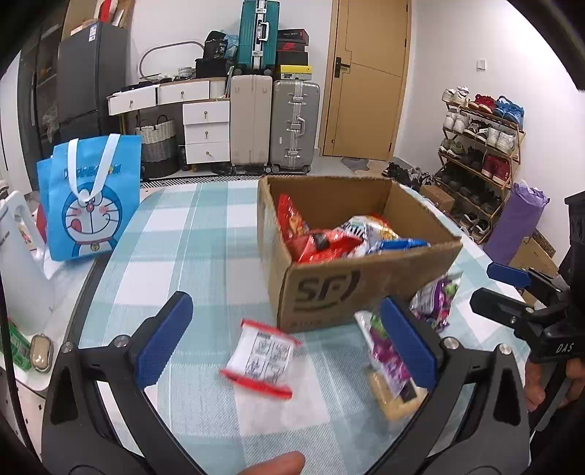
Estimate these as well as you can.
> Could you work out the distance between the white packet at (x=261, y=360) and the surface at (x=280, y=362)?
0.8 inches
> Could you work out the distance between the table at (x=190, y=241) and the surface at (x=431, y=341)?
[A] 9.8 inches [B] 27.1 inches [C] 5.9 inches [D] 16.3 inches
D
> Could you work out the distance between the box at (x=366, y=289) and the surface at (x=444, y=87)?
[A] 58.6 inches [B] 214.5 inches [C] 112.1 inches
C
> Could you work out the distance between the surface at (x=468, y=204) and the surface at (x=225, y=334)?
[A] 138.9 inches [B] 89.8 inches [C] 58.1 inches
B
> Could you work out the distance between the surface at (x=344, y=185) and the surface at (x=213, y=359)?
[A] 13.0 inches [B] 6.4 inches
A
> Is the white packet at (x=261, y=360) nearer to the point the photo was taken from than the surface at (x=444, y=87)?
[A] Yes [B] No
A
